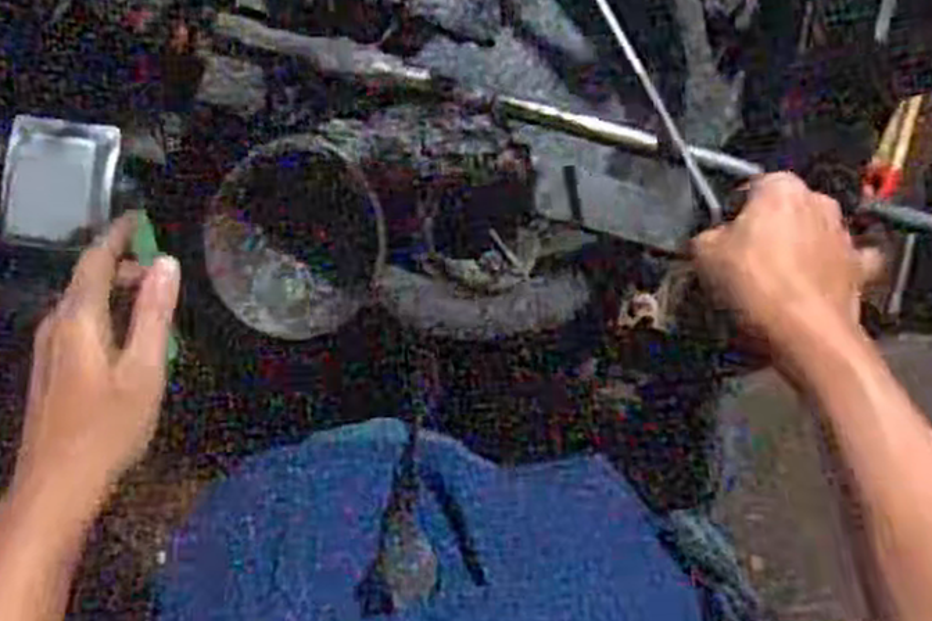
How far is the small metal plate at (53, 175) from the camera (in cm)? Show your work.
Endpoints: (59, 119), (59, 251)
Physical span ≈ 8.8 cm
Span in the image = 251 − 119 = 132 px
Focal length ≈ 1060 px
Distance from the camera = focal length × physical span ÷ span in the image = 1060 × 8.8 ÷ 132 = 70.7 cm
